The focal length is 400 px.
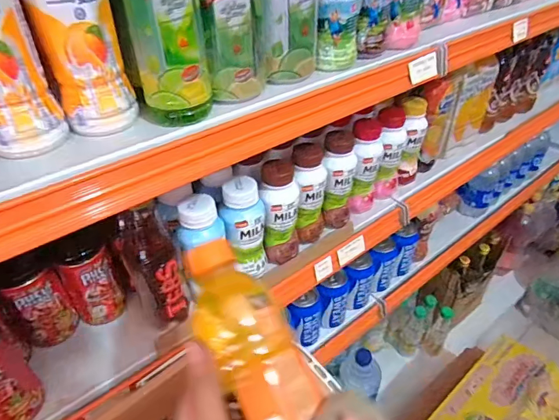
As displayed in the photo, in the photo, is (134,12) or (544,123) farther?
(544,123)

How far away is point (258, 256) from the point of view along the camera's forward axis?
509mm

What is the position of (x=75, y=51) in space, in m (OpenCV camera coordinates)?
(-0.145, -0.112, 0.287)

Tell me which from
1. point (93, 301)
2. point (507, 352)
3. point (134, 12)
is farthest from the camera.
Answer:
point (507, 352)

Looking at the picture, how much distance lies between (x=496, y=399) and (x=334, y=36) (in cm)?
79.5

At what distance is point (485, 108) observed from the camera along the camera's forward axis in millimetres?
777

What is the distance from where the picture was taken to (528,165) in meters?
1.08

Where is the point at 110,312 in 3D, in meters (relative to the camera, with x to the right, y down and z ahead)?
(-0.201, 0.122, 0.480)

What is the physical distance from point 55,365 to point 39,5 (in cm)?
50.7

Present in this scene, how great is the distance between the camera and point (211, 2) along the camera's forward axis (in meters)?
0.31

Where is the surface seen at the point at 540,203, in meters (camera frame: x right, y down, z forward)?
(0.821, -0.019, 1.272)

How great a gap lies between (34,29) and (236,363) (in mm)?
268

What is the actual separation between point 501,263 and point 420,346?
1.592 ft

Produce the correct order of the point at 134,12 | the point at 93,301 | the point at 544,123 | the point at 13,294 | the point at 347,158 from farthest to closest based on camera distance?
the point at 544,123 → the point at 347,158 → the point at 93,301 → the point at 13,294 → the point at 134,12

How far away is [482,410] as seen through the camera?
80.2 centimetres

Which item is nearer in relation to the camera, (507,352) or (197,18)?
(197,18)

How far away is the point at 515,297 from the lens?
54.43 inches

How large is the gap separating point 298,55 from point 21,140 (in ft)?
0.80

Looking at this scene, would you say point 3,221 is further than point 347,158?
No

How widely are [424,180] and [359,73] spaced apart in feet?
1.09

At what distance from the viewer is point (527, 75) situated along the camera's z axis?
0.81 m

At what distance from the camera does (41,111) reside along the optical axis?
293 millimetres

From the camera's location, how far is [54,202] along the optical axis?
0.32 metres
